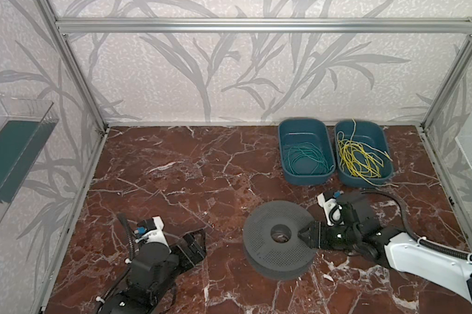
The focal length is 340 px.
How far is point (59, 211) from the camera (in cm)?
103.0
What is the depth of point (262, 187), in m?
1.074
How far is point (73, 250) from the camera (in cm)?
93.7
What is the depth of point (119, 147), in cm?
117.2
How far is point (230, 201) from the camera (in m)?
1.037
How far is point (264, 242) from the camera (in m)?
0.879
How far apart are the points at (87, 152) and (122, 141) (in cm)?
13.3
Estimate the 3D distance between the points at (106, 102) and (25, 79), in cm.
33.2
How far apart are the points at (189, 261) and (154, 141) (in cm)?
56.9
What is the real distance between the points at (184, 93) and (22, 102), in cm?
47.4
